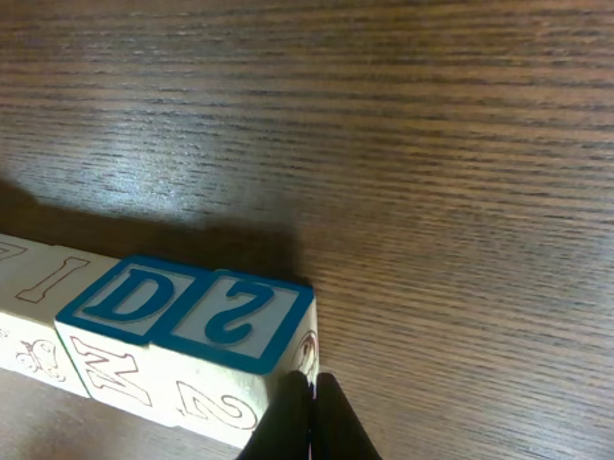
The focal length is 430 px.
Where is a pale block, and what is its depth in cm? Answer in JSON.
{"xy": [19, 306], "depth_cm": 11.4}
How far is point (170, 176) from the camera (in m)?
0.107
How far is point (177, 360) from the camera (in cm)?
9.4
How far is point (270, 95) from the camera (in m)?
0.086
